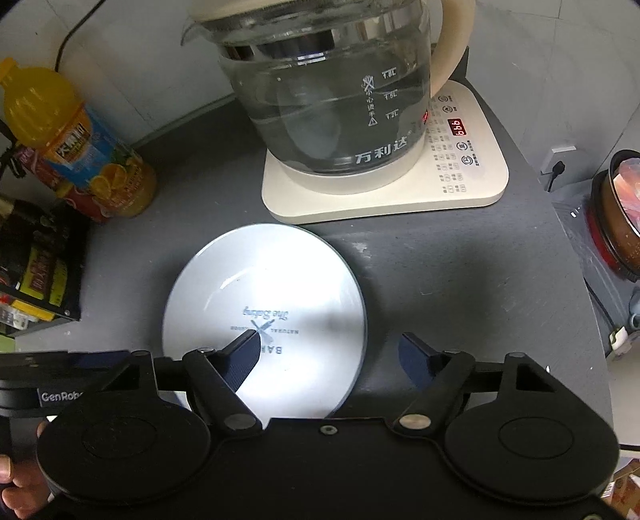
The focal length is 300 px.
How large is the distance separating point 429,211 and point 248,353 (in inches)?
7.56

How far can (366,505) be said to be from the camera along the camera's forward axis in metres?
0.04

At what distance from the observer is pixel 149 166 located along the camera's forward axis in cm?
31.9

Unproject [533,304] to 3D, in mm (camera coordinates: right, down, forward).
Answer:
(165, 34, 196)

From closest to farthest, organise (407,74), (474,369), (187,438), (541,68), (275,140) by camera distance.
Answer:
1. (187,438)
2. (474,369)
3. (407,74)
4. (275,140)
5. (541,68)

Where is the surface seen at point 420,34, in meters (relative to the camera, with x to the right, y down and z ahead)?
(0.053, -0.131, 0.128)

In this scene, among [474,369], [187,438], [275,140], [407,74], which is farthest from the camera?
[275,140]

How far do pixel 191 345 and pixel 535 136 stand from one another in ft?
2.07

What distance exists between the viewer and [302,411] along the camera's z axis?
7.59 inches

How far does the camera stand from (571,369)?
168mm

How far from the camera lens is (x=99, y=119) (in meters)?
0.23

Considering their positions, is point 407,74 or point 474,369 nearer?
point 474,369

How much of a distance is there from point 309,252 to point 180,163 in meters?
0.25

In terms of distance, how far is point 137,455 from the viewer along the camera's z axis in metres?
0.04

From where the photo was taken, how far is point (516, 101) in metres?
0.35

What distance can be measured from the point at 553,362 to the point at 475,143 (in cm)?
20.0

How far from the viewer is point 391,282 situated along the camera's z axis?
22.9 centimetres

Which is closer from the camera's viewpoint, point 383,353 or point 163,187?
point 383,353

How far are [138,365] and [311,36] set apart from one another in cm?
15.2

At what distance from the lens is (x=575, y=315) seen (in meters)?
0.18

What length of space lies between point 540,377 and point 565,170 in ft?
2.28

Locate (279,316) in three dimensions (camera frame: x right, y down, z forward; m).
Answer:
(-0.039, 0.044, 0.233)

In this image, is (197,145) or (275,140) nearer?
(275,140)
